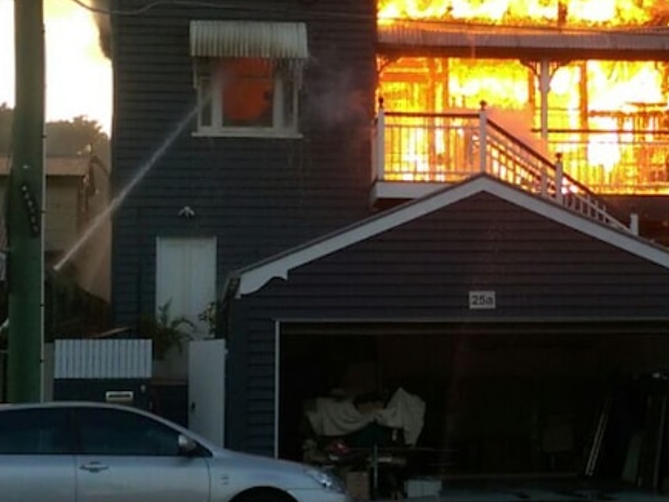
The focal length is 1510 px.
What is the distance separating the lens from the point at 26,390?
42.8ft

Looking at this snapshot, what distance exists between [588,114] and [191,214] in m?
6.40

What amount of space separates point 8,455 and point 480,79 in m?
12.5

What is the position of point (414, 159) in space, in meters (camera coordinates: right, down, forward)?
(1.09, -1.25, 20.55)

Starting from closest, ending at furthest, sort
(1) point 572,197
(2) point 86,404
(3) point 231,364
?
(2) point 86,404 < (3) point 231,364 < (1) point 572,197

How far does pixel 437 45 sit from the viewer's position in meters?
21.4

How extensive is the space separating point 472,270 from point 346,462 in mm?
2650

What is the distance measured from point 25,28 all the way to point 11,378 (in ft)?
9.74

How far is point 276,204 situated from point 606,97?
19.2 feet

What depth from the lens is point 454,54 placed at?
70.1ft

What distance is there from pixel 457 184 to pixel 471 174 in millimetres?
1840

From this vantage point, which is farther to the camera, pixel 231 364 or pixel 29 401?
pixel 231 364

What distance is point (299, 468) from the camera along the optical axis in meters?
12.9

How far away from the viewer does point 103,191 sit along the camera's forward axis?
2920cm

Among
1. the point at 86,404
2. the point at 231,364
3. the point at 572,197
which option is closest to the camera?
the point at 86,404

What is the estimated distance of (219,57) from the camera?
68.8 ft

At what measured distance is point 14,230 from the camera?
13033mm

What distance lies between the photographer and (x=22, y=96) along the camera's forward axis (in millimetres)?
13061

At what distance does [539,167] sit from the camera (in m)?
19.9

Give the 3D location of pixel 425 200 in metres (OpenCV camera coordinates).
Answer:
(1.04, -0.57, 17.26)

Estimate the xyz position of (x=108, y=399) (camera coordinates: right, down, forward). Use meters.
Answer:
(-2.42, 1.59, 16.56)

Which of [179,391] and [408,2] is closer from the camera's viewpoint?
[179,391]

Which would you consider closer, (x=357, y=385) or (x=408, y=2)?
(x=357, y=385)
